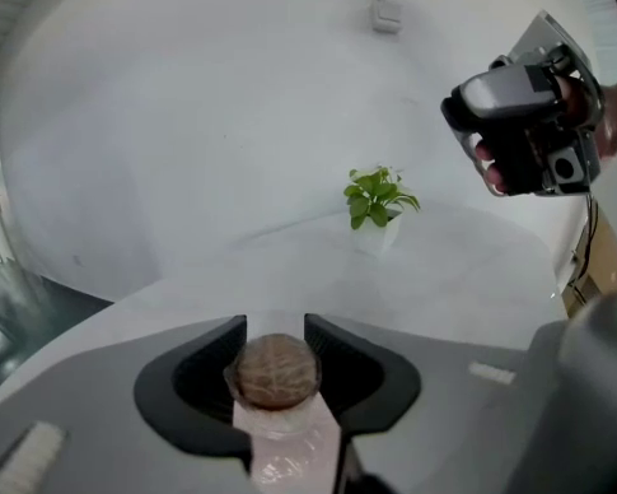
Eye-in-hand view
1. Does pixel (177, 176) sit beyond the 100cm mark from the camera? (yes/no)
No.
